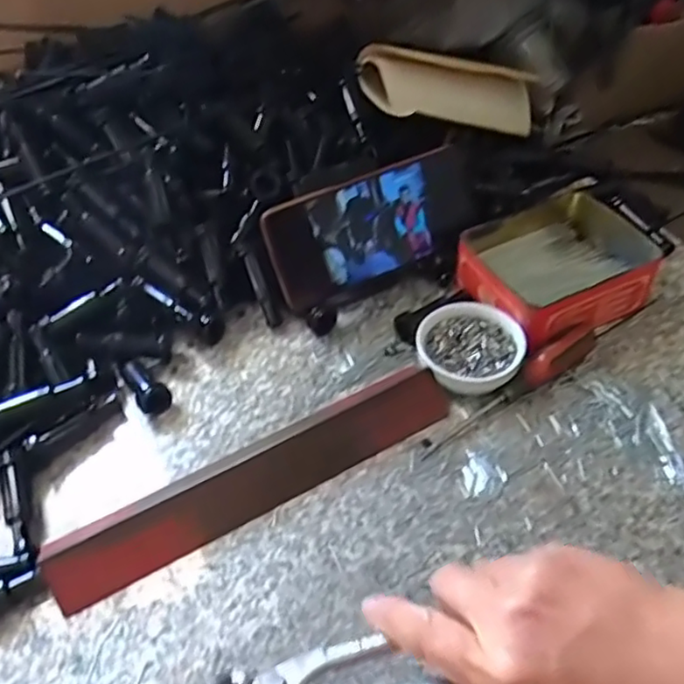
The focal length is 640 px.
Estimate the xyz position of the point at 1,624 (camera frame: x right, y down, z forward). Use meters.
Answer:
(-0.190, 0.158, 0.357)

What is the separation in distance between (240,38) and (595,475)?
0.469m

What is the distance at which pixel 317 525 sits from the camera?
1.269ft

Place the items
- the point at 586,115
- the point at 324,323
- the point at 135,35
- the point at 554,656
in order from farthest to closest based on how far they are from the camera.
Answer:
the point at 586,115 > the point at 135,35 > the point at 324,323 > the point at 554,656

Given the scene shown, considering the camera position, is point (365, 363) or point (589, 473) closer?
point (589, 473)

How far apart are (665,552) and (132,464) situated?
421 mm

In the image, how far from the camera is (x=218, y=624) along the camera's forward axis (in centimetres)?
35.0

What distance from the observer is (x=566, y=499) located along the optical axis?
1.279ft

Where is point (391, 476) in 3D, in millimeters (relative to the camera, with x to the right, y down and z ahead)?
(31, 85, 406)

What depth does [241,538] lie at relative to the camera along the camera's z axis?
0.383 m

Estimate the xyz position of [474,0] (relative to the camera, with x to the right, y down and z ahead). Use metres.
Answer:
(0.137, -0.352, 0.661)

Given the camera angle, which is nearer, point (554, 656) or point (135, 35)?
point (554, 656)

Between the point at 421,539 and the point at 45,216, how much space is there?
0.372 m

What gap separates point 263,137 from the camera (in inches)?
20.64

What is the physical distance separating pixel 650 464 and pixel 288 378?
247 millimetres

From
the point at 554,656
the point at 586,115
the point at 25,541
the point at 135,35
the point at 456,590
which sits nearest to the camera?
the point at 554,656

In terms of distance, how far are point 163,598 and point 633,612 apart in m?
0.246

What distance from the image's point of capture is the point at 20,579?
361mm

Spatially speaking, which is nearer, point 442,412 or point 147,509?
point 147,509

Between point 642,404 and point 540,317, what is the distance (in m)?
0.088

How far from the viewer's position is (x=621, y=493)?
1.280 ft

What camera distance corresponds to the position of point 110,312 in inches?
18.87

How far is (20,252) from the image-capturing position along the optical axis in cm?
47.6
